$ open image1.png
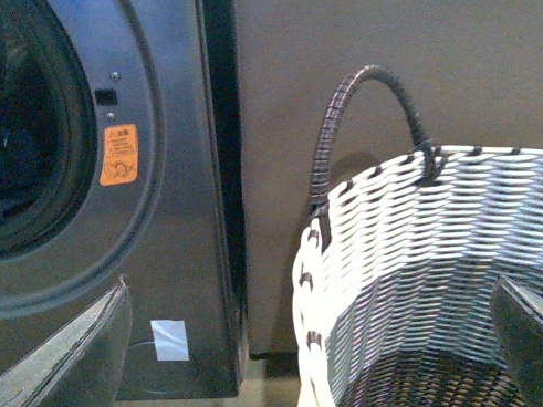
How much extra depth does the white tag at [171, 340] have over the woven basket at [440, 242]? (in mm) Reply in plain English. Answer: I'd say 106 mm.
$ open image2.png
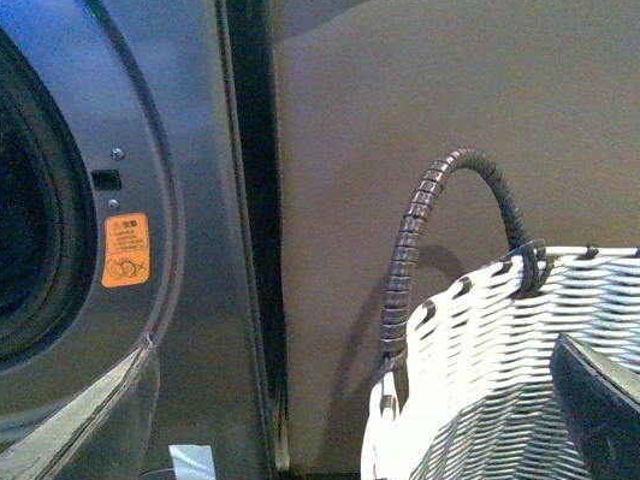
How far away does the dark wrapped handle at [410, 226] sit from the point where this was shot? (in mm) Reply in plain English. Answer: 217 mm, roughly.
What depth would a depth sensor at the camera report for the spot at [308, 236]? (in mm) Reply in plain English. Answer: 372 mm.
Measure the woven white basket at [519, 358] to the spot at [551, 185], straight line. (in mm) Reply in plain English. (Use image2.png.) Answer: They're about 127 mm apart.
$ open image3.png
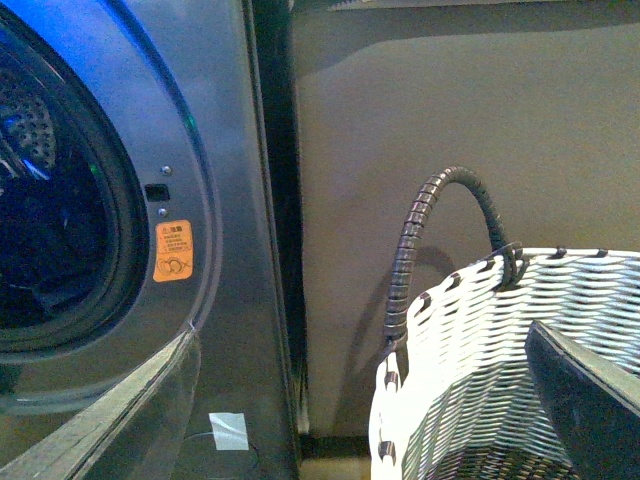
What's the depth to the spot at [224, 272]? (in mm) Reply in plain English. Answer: Roughly 368 mm.
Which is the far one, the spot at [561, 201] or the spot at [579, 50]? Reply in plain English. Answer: The spot at [561, 201], I'd say.
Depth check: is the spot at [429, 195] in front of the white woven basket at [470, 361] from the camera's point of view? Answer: yes
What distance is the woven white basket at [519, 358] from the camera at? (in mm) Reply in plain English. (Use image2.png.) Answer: 357 mm, roughly.
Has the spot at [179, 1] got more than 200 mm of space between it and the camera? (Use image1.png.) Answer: yes
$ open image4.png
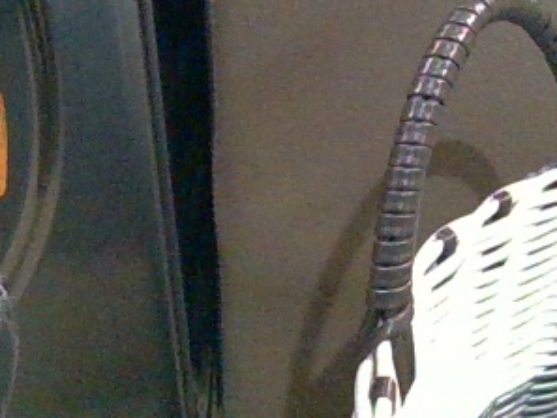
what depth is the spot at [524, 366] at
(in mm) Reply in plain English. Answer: Close to 368 mm.
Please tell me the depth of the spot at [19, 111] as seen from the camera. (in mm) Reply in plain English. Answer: 339 mm or so.
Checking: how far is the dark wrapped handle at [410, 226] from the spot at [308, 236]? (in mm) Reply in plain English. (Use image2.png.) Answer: approx 163 mm
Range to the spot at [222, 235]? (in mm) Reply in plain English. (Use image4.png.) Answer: It's about 410 mm away.
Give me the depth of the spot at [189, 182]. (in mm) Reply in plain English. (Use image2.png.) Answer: Around 327 mm.
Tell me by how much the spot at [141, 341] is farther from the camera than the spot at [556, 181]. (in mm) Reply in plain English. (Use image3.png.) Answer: Just about 88 mm.
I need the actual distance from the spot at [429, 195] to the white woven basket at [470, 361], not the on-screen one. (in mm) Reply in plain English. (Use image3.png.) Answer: Roughly 199 mm.
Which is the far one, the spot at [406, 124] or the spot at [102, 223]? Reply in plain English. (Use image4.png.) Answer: The spot at [102, 223] is the more distant one.
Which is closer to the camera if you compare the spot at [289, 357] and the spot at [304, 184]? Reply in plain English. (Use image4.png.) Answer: The spot at [304, 184] is nearer.
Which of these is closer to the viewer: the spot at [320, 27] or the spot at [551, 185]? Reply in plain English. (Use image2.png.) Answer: The spot at [320, 27] is in front.
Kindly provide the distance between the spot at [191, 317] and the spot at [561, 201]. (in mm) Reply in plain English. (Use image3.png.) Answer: Close to 359 mm.
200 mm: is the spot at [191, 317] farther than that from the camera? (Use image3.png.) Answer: yes
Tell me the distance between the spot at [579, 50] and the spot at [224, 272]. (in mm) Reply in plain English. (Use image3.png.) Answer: Roughly 332 mm in a straight line.
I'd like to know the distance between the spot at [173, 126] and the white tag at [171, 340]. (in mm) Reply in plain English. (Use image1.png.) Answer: They're about 274 mm apart.
